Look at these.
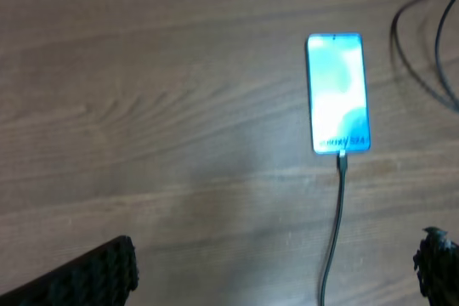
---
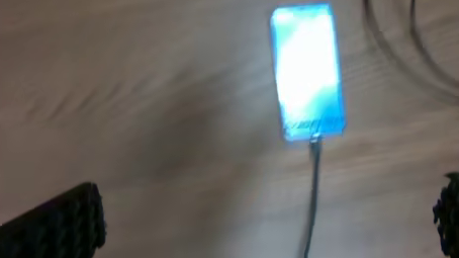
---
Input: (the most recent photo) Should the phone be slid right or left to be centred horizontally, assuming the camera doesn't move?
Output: left
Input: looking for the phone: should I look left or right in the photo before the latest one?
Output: right
